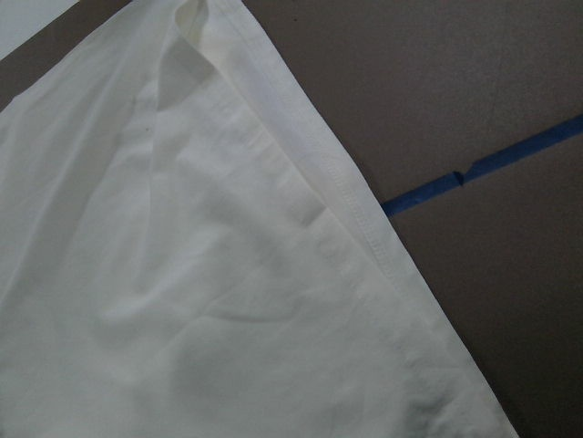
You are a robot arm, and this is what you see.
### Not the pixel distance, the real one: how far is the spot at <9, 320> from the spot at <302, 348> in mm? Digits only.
287

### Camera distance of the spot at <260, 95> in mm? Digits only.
337

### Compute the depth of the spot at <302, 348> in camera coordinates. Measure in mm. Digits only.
254

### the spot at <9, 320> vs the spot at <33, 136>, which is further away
spot at <33, 136>

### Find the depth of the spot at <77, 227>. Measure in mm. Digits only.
375

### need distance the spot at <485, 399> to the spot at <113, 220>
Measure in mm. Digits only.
303

